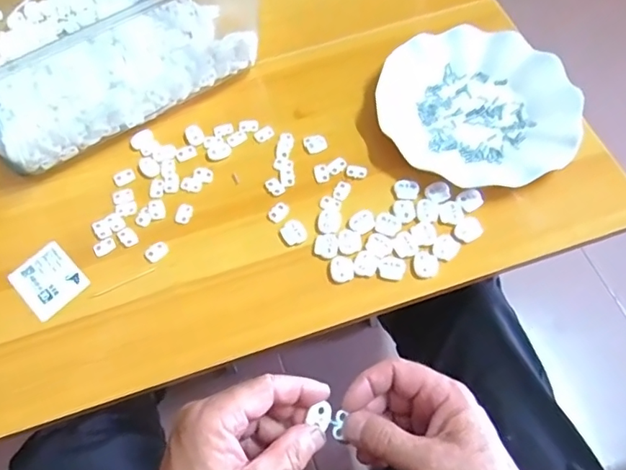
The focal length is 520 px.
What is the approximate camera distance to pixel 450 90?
52.1cm

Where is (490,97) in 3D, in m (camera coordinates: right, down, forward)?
(0.174, -0.135, 0.513)

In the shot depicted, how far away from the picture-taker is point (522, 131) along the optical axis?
494 millimetres

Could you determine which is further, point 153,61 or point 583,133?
point 153,61

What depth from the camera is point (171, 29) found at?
0.555 meters

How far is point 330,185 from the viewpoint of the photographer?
479 millimetres

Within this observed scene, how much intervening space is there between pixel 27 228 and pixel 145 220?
0.110m

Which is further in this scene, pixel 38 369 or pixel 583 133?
pixel 583 133

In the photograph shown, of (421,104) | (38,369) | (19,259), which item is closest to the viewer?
(38,369)

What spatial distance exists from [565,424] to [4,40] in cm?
69.2

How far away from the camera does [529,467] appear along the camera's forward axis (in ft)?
1.509

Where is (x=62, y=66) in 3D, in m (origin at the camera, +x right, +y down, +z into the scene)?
(-0.261, -0.175, 0.528)

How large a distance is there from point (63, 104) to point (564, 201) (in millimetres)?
488

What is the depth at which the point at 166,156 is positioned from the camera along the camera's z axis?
0.495 m

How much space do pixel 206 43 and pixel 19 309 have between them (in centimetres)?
32.3

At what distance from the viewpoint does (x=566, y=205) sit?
0.469m

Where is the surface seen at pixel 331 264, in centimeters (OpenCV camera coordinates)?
(1.6, 2.5, 44.2)

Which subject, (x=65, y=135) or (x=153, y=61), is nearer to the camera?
(x=65, y=135)

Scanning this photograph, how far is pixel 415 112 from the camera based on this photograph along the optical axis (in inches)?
19.96

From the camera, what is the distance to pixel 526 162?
466mm

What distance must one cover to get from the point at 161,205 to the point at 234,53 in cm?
17.3

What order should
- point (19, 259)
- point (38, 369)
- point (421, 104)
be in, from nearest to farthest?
point (38, 369) < point (19, 259) < point (421, 104)

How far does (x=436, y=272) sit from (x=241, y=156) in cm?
21.1
